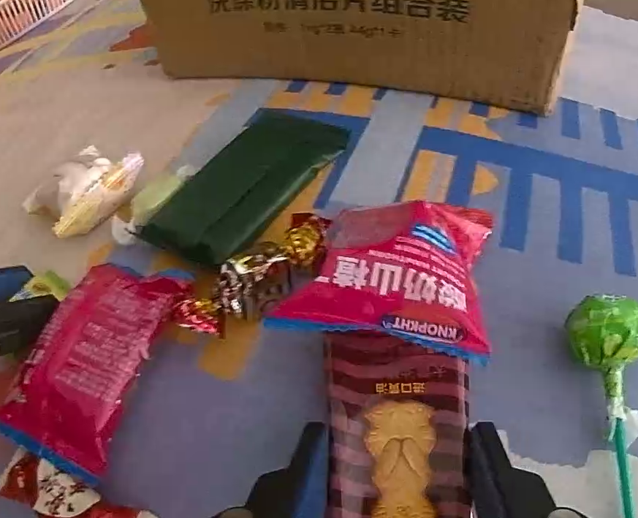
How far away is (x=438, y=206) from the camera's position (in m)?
0.15

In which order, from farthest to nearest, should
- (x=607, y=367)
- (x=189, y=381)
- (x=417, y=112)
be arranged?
1. (x=417, y=112)
2. (x=189, y=381)
3. (x=607, y=367)

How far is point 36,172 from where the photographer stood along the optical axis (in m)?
0.24

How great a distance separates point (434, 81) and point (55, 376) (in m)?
0.21

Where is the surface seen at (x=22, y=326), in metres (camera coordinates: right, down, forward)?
(-0.113, 0.020, 0.142)

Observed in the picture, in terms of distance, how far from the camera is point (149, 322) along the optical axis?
5.71 inches

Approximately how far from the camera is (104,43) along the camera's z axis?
0.36 m

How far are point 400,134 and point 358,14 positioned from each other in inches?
2.50

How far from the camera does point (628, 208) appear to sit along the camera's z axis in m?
0.16

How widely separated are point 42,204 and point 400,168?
0.17 metres

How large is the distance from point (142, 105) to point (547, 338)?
0.845ft

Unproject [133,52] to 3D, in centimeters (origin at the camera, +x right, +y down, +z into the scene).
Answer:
(-15.8, -17.1, 32.2)

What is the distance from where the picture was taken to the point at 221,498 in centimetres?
11.8

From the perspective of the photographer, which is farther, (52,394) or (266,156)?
(266,156)

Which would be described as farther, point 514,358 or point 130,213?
point 130,213

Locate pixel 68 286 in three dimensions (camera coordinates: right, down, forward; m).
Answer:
(-0.112, 0.009, 0.178)

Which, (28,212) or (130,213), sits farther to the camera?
(28,212)

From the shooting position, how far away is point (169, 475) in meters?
0.12

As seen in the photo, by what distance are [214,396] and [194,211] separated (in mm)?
74

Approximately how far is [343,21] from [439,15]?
47mm

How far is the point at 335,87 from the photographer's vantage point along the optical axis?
9.17 inches

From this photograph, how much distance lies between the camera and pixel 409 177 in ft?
0.60

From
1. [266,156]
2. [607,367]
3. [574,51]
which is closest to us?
[607,367]
